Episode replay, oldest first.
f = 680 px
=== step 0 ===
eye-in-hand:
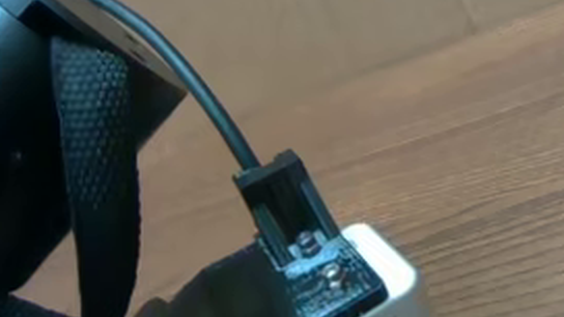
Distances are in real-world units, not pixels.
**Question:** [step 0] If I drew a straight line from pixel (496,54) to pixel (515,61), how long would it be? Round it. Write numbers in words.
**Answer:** three centimetres

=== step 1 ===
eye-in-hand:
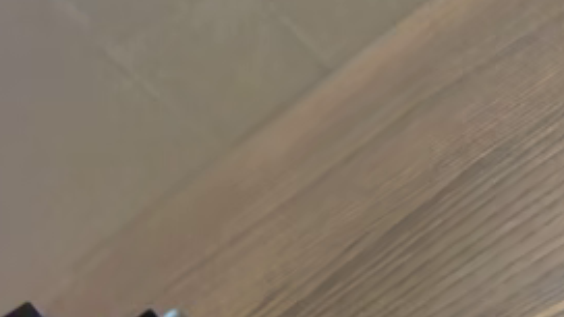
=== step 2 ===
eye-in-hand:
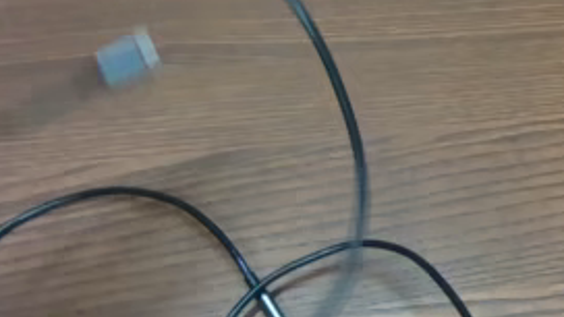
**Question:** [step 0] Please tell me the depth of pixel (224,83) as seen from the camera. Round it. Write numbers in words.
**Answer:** seventy-five centimetres

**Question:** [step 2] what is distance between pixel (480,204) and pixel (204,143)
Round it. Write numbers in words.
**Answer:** nineteen centimetres

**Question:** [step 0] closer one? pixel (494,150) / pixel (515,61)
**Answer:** pixel (494,150)

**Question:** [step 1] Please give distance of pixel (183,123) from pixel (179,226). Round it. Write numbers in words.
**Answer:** ten centimetres

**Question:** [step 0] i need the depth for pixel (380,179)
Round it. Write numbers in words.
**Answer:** forty-nine centimetres

